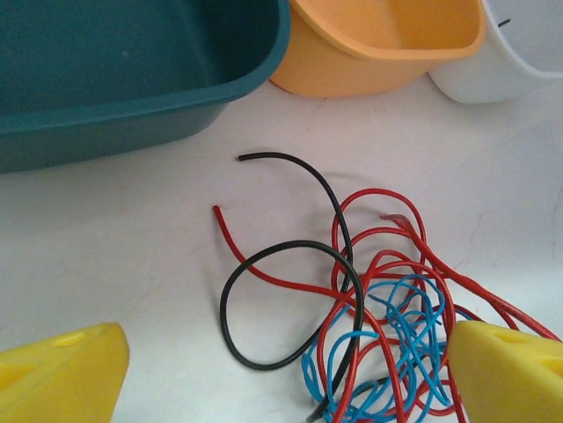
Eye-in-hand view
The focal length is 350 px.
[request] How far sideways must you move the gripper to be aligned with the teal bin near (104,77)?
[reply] Left by 8.9 centimetres.
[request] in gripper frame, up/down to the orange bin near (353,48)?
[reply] Up by 7.1 centimetres.
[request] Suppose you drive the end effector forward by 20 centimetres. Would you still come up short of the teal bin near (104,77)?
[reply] No.
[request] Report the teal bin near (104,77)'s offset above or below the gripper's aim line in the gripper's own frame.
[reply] Up by 5.8 centimetres.
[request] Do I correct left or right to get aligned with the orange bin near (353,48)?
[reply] Right.
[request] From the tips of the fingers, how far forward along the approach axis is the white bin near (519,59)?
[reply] ~19.0 centimetres.
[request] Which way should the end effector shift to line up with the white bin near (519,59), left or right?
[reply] Right.
